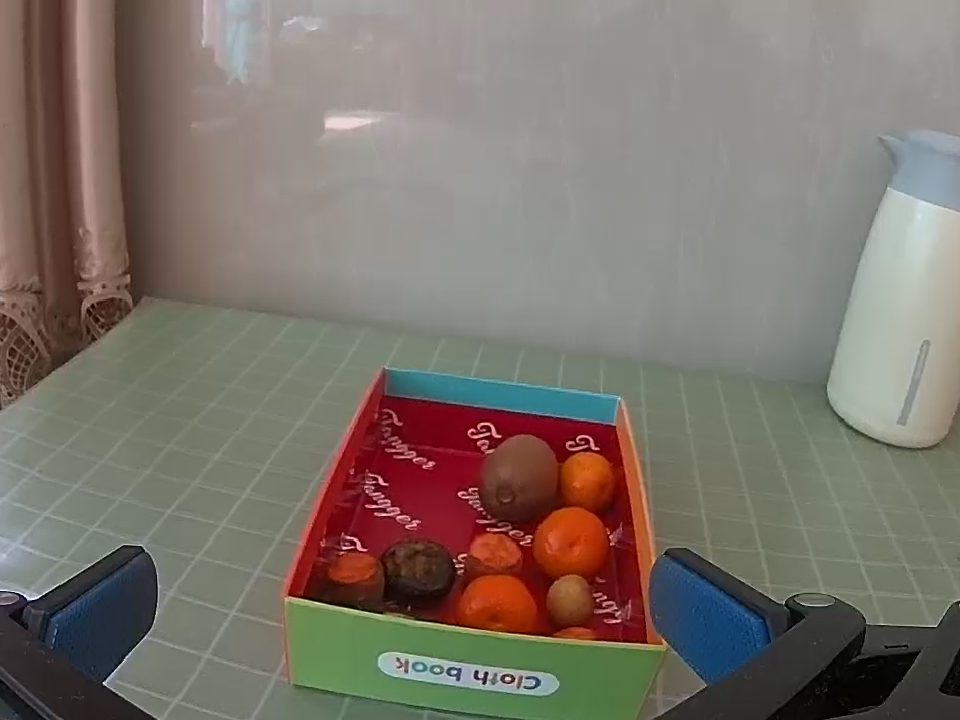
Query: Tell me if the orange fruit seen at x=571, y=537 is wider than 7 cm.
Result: no
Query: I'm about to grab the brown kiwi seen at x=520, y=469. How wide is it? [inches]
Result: Probably around 1.8 in.
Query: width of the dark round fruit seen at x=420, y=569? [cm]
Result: Close to 3.6 cm.
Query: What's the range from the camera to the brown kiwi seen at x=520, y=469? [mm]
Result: Depth: 424 mm.
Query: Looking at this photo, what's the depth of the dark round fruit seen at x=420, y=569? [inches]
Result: I'd say 14.5 in.
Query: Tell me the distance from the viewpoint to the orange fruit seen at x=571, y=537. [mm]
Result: Maybe 379 mm.
